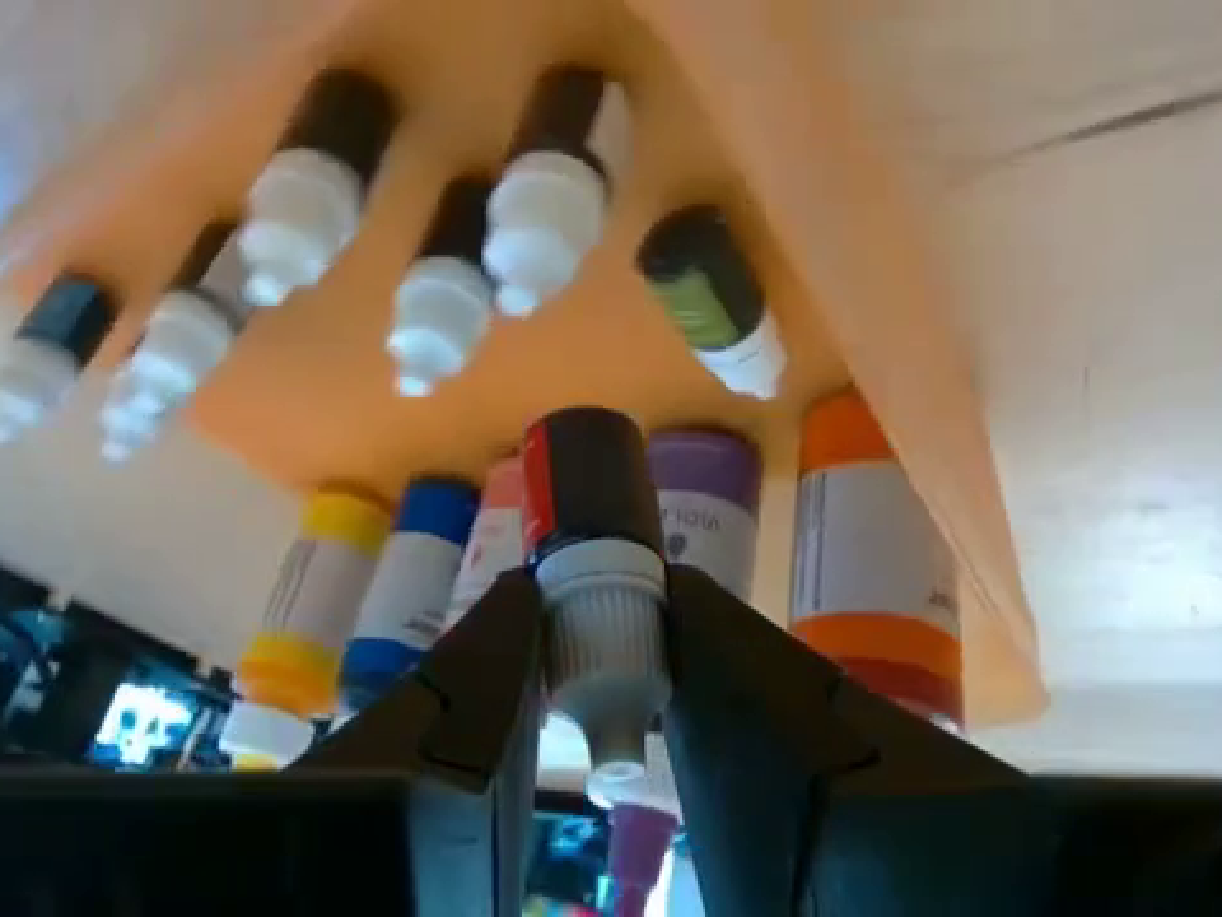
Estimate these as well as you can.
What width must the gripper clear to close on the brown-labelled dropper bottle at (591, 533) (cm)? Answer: Probably around 1.4 cm.
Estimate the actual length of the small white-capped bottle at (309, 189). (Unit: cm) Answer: I make the small white-capped bottle at (309, 189) about 4.8 cm.
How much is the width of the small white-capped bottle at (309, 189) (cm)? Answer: 1.8 cm
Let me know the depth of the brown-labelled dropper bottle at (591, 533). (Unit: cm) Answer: Close to 9.5 cm.
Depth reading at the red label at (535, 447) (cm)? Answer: That's 11.0 cm.
